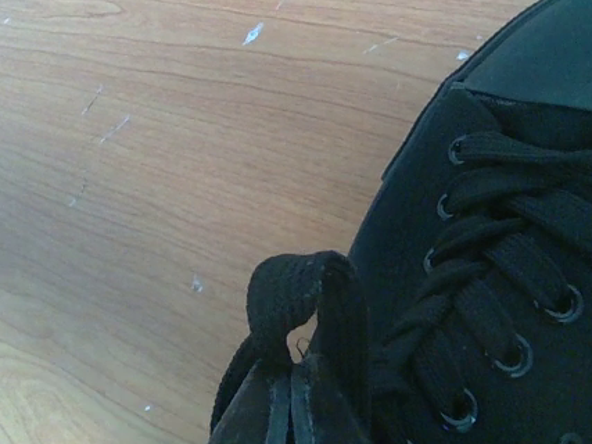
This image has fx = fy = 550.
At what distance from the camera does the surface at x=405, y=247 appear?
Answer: 6.1 inches or so.
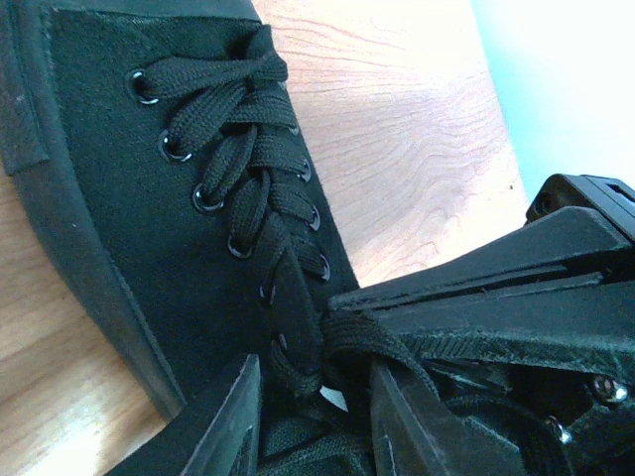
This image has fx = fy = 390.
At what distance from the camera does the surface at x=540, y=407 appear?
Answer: 4.1 inches or so.
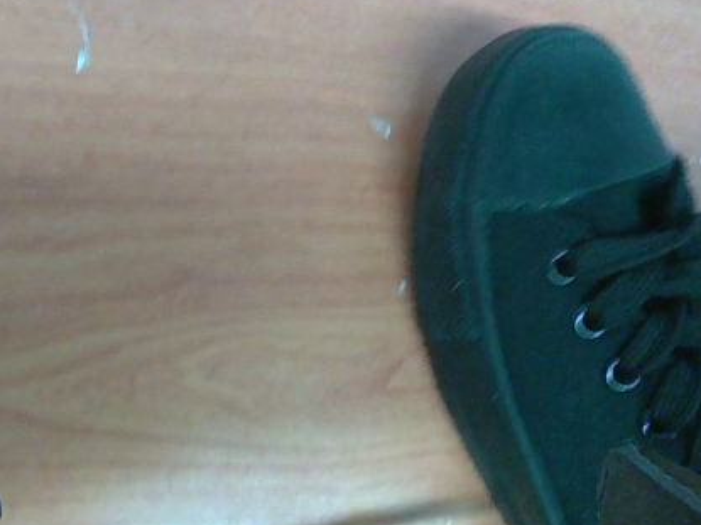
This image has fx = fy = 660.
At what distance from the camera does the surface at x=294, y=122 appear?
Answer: 7.7 inches or so.
